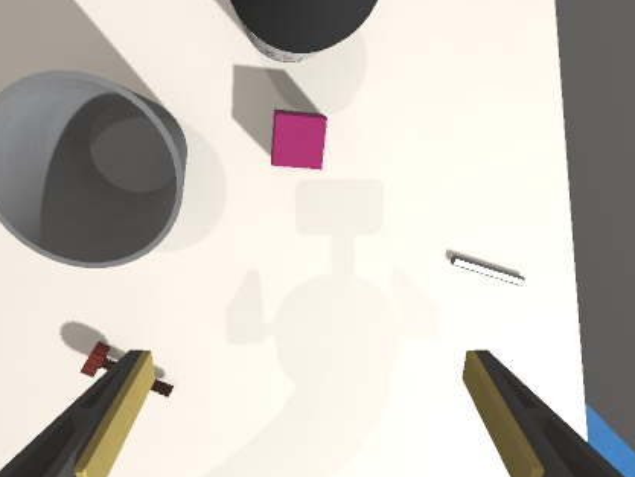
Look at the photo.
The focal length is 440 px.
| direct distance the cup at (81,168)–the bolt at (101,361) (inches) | 5 |
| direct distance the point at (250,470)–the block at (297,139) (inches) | 11 |
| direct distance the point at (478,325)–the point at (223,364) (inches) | 8 |
